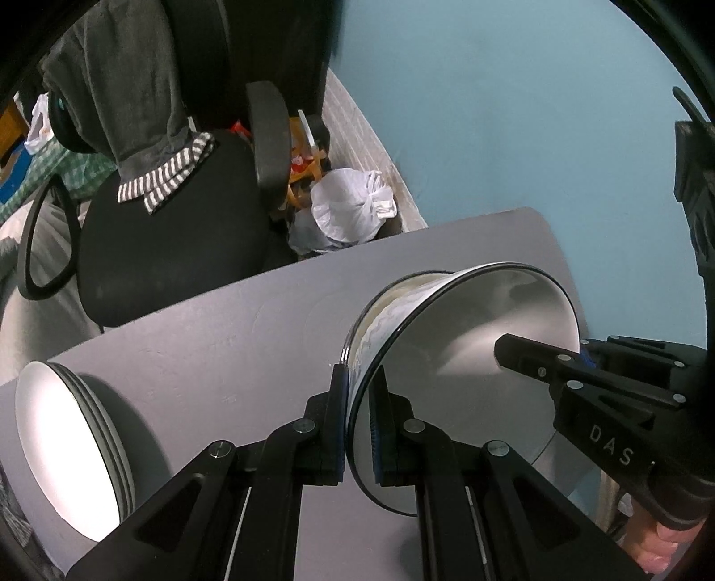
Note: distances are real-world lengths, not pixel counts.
Operator: Say how far the spot at pixel 560,145 is from the spot at pixel 260,155.
Robot: Roughly 377 millimetres.
Operator: Between the spot at pixel 268,102 and the spot at pixel 495,101, what's closest to the camera?
Robot: The spot at pixel 495,101.
Operator: Based on this photo, what's the distance between the spot at pixel 495,101 and the spot at pixel 318,524?
Robot: Roughly 534 millimetres.
Operator: Which of the spot at pixel 191,385 and the spot at pixel 488,115 is at the greater distance from the camera?
Robot: The spot at pixel 488,115.
Operator: Between the spot at pixel 488,115 and the spot at pixel 268,102, how far is it?
Robot: Roughly 331 millimetres.
Operator: Tell me: the spot at pixel 318,524 or the spot at pixel 260,155, which is nearer the camera?
Robot: The spot at pixel 318,524.
Operator: Looking at this photo, what's the depth of the spot at pixel 560,145?
Robot: Roughly 222 millimetres.
